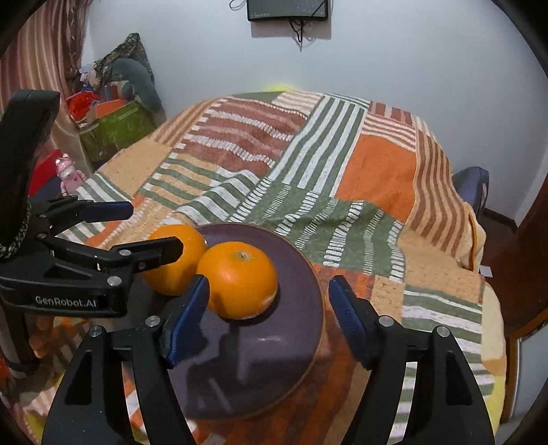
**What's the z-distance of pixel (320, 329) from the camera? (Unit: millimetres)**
139 millimetres.

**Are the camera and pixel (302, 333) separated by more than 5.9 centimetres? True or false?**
True.

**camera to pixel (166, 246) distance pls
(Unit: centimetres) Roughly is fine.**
13 centimetres.

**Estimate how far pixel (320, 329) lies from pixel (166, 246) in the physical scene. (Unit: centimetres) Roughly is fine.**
12 centimetres.

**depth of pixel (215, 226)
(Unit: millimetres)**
226 millimetres.

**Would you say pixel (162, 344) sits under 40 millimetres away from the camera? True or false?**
False.

